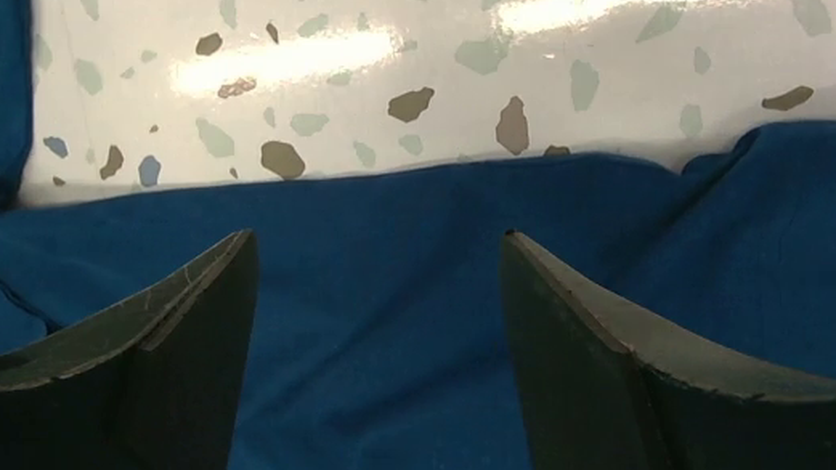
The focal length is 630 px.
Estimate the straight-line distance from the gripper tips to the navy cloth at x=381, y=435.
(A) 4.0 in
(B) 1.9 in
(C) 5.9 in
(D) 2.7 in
C

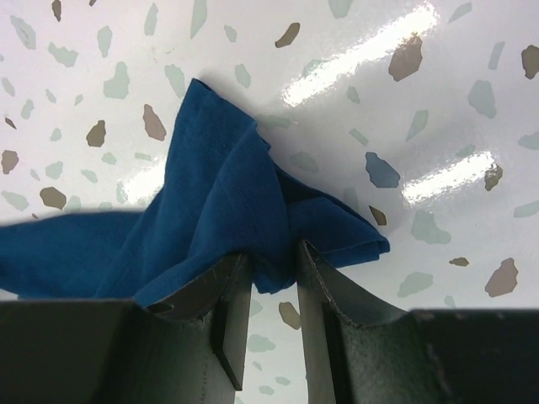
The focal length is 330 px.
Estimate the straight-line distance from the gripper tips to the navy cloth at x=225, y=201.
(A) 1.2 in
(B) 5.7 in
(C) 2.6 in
A

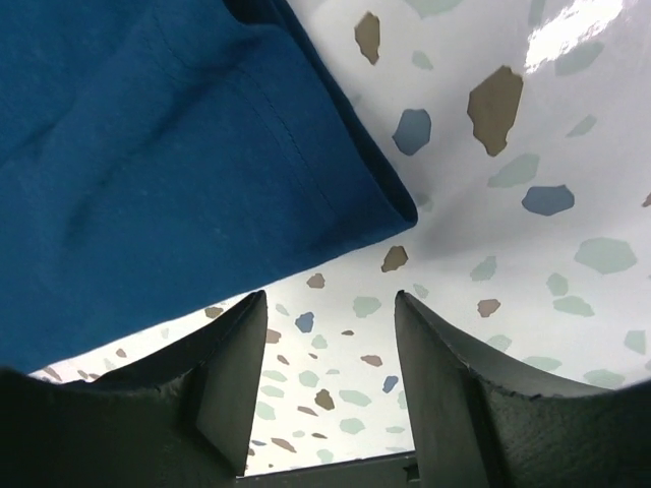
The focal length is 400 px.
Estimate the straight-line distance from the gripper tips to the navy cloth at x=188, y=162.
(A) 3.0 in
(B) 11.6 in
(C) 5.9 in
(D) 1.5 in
A

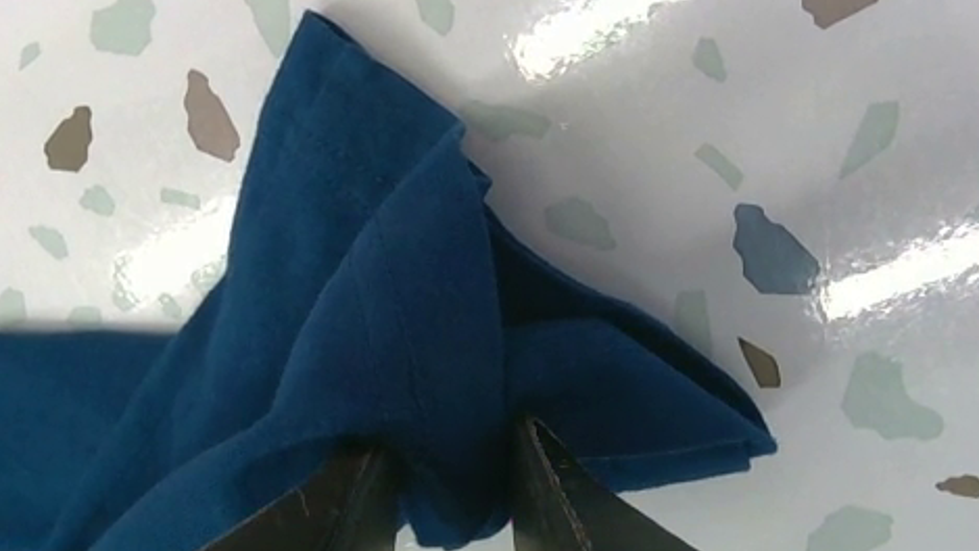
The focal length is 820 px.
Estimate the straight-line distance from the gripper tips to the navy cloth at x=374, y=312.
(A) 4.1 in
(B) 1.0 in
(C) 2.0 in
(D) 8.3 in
B

